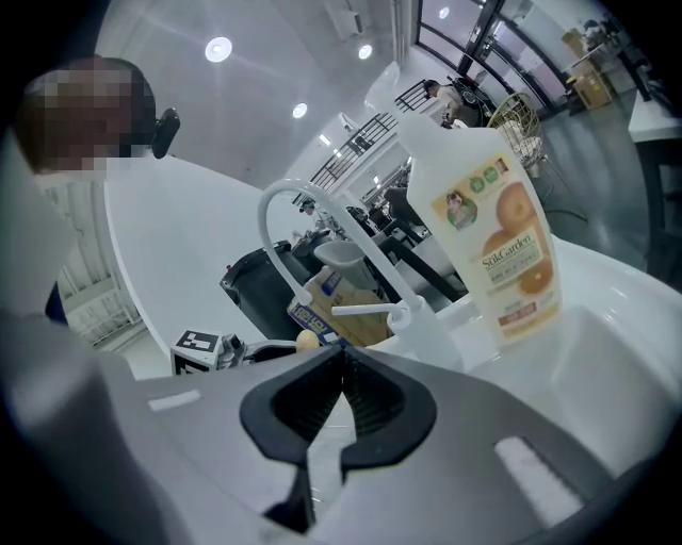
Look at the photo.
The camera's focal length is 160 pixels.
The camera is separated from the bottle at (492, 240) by 104 mm.
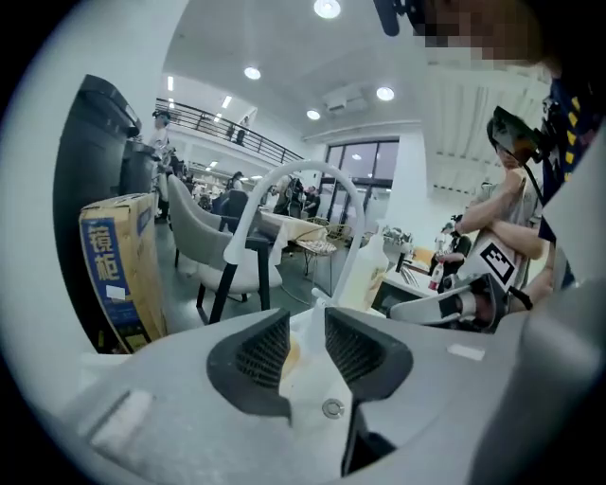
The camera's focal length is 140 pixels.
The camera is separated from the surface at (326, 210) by 6001 mm.
